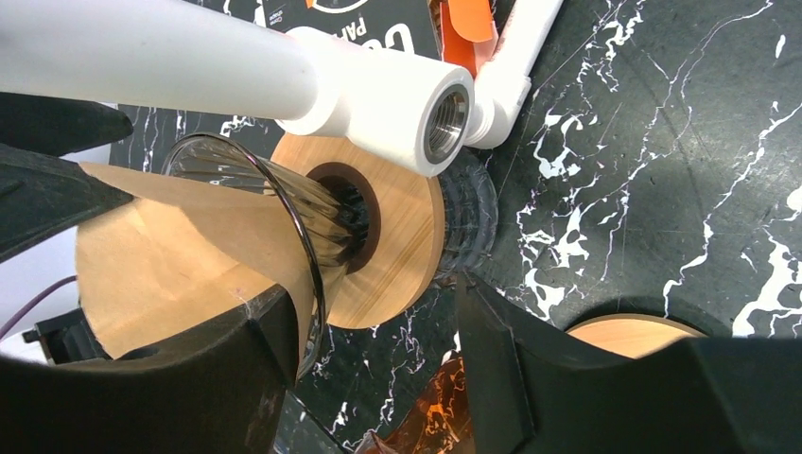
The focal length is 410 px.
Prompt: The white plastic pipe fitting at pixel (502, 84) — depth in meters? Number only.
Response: 0.241

